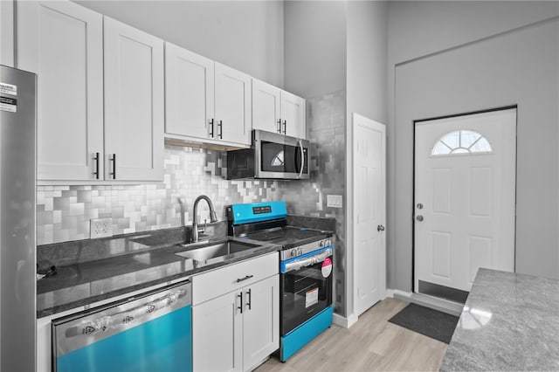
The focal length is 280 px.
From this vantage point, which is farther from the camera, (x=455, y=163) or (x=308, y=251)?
(x=455, y=163)

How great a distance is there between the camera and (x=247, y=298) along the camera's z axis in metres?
1.92

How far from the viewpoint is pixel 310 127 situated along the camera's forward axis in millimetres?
3023

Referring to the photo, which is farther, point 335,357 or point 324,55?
point 324,55

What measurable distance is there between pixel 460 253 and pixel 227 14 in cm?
343

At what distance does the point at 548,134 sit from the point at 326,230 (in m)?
2.12

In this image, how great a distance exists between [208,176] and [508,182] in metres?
2.85

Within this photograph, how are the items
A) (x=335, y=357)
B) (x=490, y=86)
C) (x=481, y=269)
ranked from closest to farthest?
(x=481, y=269) → (x=335, y=357) → (x=490, y=86)

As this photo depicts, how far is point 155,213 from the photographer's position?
213 cm

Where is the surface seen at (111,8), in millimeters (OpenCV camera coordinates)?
(-1142, -1207, 1933)

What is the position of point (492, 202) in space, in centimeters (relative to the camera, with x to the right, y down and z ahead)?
(213, 16, 286)

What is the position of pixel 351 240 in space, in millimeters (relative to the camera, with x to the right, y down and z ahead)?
(706, 535, 2789)

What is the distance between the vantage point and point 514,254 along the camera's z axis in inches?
107

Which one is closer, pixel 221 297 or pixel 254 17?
pixel 221 297

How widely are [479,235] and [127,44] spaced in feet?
11.5

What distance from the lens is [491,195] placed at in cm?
286

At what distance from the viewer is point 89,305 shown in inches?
47.0

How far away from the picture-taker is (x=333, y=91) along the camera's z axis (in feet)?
9.37

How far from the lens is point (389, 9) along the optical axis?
349 cm

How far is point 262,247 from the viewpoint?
2.10 m

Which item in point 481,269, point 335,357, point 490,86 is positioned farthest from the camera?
point 490,86

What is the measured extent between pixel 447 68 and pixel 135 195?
10.8 ft

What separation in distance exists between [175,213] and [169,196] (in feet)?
0.49
